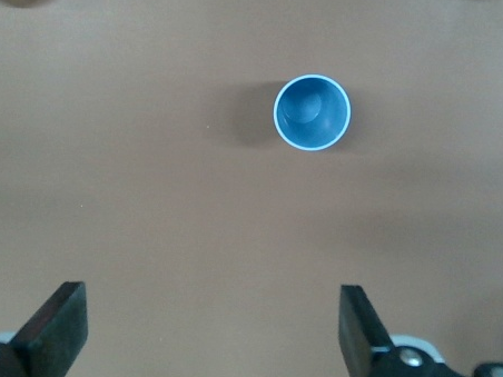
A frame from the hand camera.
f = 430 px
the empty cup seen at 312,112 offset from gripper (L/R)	right by 4 inches
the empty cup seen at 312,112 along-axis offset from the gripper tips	15 inches
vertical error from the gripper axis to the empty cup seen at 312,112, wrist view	up by 2 inches
